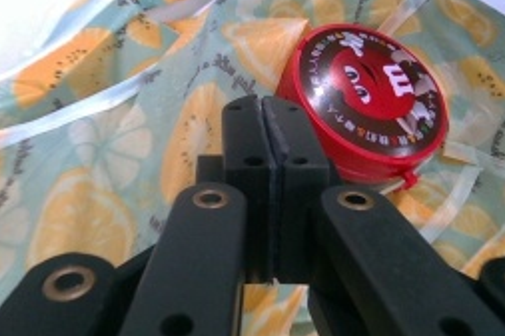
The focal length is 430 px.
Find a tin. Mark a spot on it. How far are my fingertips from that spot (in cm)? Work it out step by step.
Where the fingertips would meet: at (248, 125), depth: about 10.8 cm
Tin: at (372, 101), depth: about 15.6 cm
Forward = object depth - fingertip depth = 15.6 - 10.8 = 4.8 cm
Right of the fingertips: about 4.7 cm
Down from the fingertips: about -1.1 cm
Distance = sqrt(forward^2 + right^2 + down^2) = sqrt(4.8^2 + 4.7^2 + (-1.1)^2) = 6.8 cm
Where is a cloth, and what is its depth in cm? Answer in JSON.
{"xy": [54, 205], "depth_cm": 13.9}
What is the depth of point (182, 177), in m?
0.14
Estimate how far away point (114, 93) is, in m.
0.17
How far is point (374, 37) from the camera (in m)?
0.18
